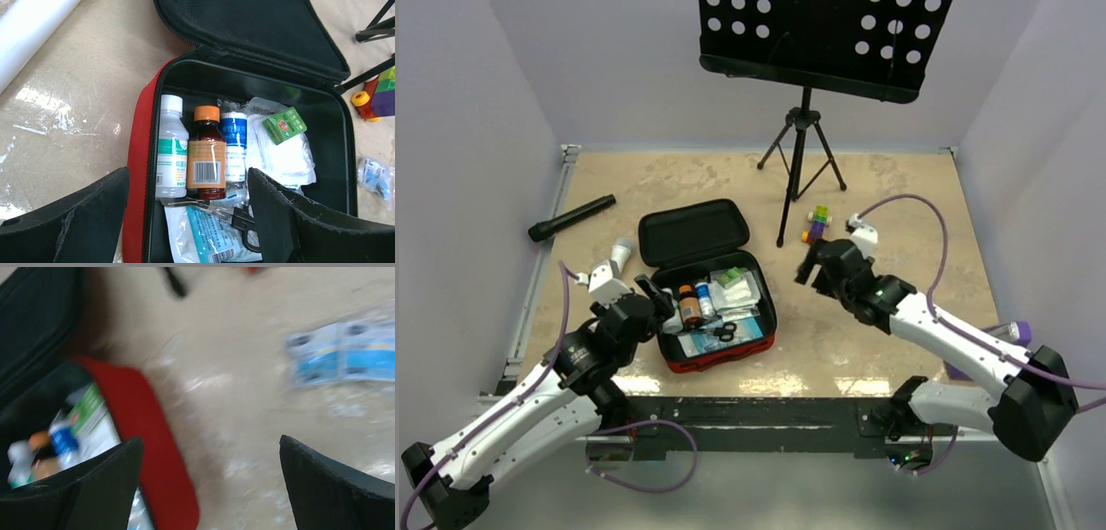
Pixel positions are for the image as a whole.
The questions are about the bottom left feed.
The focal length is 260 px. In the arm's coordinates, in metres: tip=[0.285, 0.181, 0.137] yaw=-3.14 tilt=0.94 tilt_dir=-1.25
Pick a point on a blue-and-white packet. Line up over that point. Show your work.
Blue-and-white packet: at (351, 352)
Going straight down, the gripper lands at: (259, 428)
Gap right in the image ≈ 0.083 m
Gap up in the image ≈ 0.068 m
Image right, in the arm's axes = (cos(yaw), sin(yaw)) = (cos(-3.14), sin(-3.14)) = (-1.000, -0.002)
Image up, in the arm's axes = (-sin(yaw), cos(yaw)) = (0.002, -1.000)
Move = gap right * image right + gap up * image up = 0.083 * (-1.000, -0.002) + 0.068 * (0.002, -1.000) = (-0.083, -0.068) m
Goal = tip + move = (0.285, 0.181) + (-0.083, -0.068) = (0.202, 0.113) m
Length of the move = sqrt((-0.083)^2 + (-0.068)^2) = 0.107 m
Lined up already (within 0.02 m)? 0.107 >= 0.02, so no
